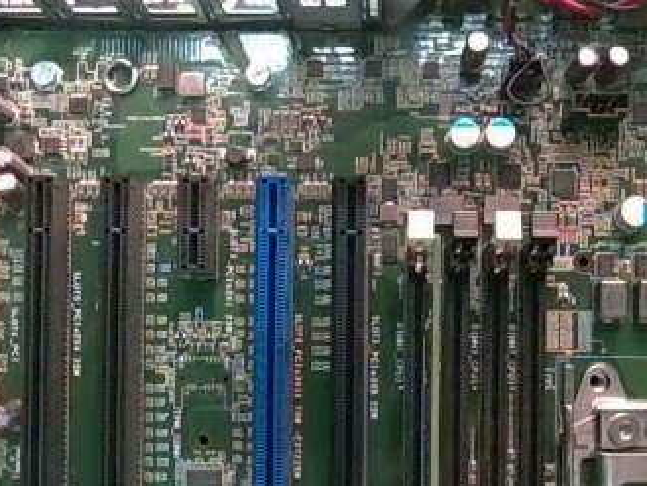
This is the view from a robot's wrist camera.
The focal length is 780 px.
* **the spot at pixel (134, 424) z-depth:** 210 mm
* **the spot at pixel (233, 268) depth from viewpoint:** 215 mm
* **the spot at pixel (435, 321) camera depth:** 206 mm
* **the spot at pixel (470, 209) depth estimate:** 211 mm
